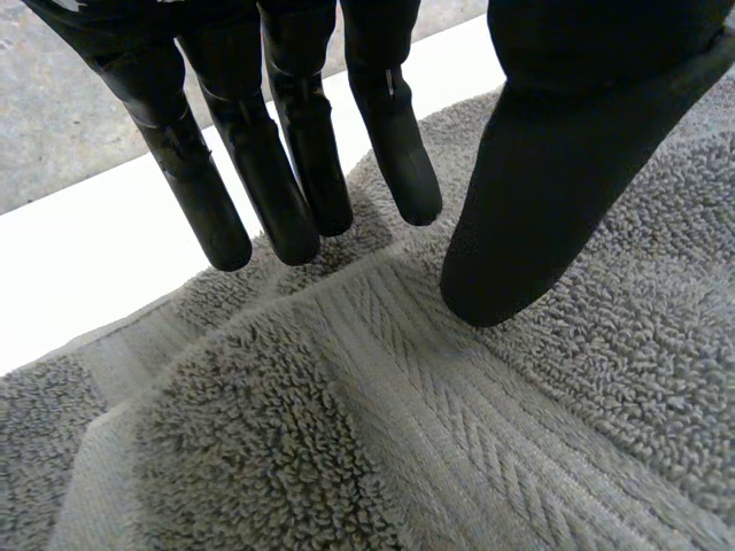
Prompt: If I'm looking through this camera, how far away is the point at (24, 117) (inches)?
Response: roughly 15.8 in

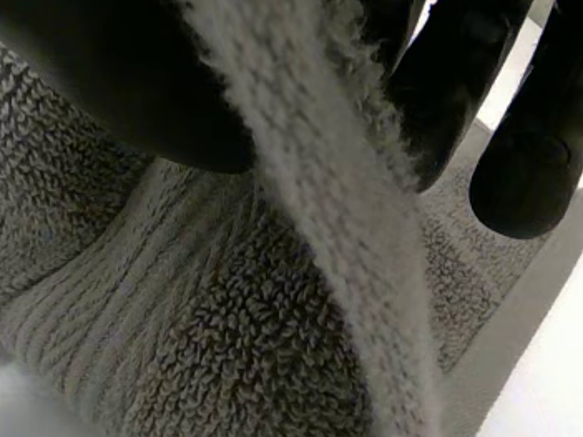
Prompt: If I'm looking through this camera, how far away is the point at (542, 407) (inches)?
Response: roughly 8.5 in

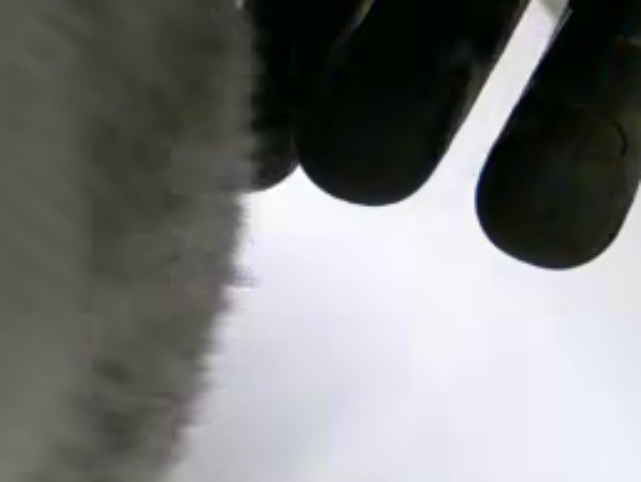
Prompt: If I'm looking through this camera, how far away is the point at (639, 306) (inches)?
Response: roughly 22.5 in

